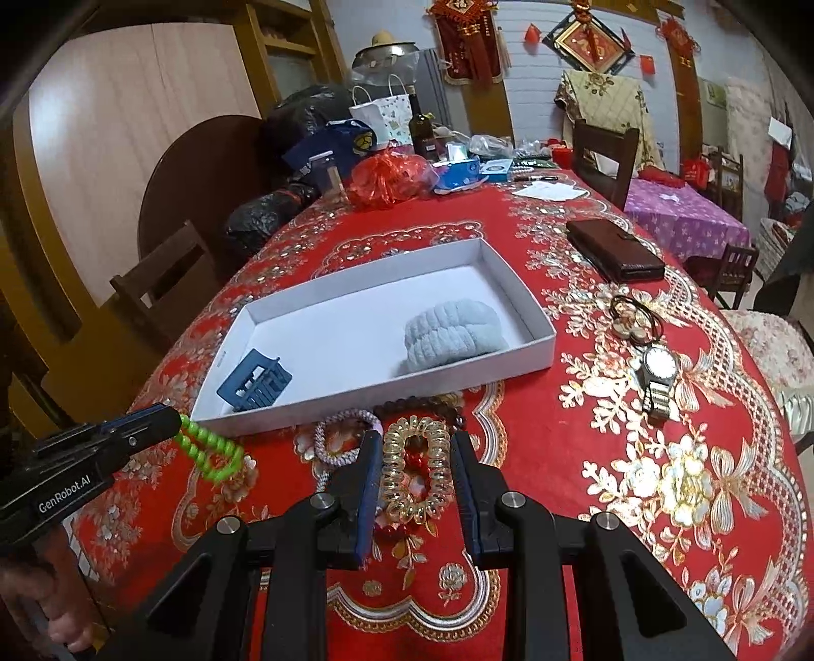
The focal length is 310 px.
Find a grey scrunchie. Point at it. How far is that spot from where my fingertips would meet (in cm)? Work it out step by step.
Where the fingertips would meet: pixel (412, 447), depth ≈ 12.9 cm
Grey scrunchie: pixel (453, 331), depth ≈ 22.9 cm
Ahead = object depth - fingertip depth = 22.9 - 12.9 = 10.0 cm
Right of the fingertips ≈ 3.1 cm
Down from the fingertips ≈ -5.8 cm
Distance = sqrt(ahead^2 + right^2 + down^2) = sqrt(10.0^2 + 3.1^2 + (-5.8)^2) = 12.0 cm
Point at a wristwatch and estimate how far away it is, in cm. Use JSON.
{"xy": [660, 365], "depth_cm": 19.5}
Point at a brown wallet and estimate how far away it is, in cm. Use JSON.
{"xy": [614, 251], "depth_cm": 31.6}
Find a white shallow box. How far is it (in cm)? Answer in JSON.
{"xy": [335, 329], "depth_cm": 34.9}
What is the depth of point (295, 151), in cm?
77.0
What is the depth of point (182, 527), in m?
0.198
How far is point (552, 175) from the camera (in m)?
0.691
